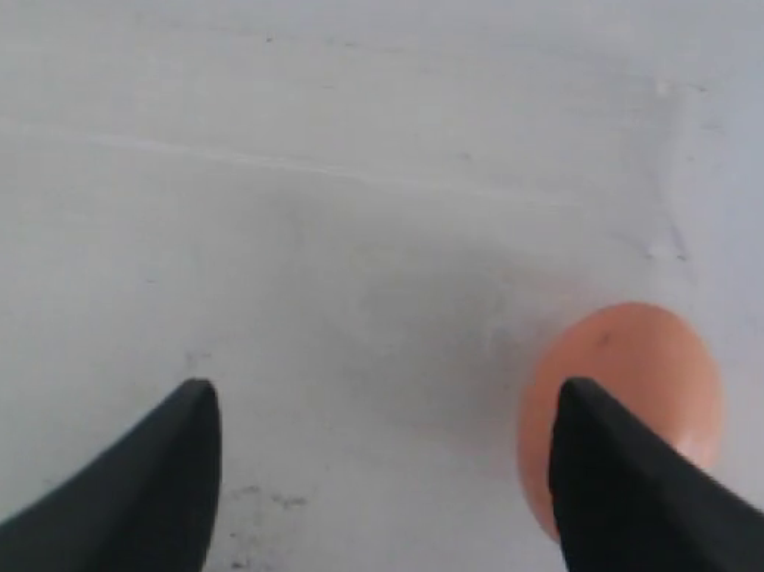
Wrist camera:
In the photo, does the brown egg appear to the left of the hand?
no
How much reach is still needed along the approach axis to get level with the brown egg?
around 3.5 cm
